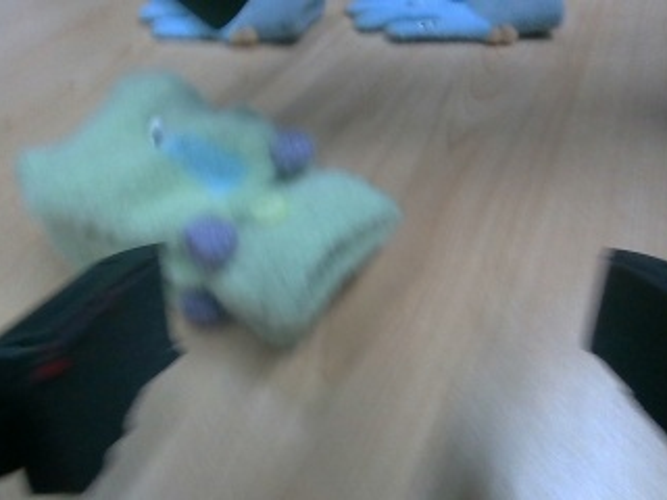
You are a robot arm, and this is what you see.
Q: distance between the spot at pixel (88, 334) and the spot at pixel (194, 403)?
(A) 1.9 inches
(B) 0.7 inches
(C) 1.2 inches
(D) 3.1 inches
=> D
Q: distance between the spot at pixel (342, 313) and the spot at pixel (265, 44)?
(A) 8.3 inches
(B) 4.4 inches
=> A
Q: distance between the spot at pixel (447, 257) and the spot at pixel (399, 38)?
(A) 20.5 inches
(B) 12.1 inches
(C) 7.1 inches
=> C
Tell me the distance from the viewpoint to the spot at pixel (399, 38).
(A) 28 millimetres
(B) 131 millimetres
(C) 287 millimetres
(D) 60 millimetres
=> C
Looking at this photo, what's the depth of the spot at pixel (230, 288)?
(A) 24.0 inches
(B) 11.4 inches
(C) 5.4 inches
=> C
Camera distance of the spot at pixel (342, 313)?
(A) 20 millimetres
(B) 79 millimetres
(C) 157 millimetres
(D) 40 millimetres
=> C
